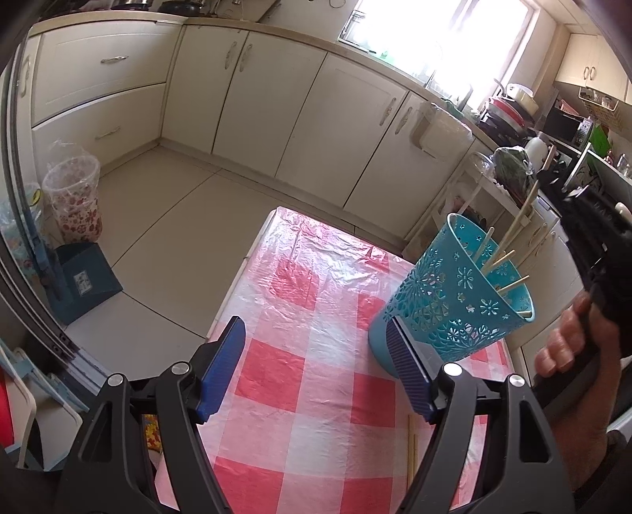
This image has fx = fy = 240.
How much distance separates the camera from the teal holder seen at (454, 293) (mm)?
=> 165 mm
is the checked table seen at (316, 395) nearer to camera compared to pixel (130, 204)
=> Yes
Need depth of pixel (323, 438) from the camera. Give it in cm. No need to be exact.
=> 17 cm
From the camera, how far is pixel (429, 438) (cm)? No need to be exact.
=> 19 cm
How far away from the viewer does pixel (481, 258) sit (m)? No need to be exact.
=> 0.24 m
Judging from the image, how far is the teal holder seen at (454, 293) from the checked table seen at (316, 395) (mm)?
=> 149 mm
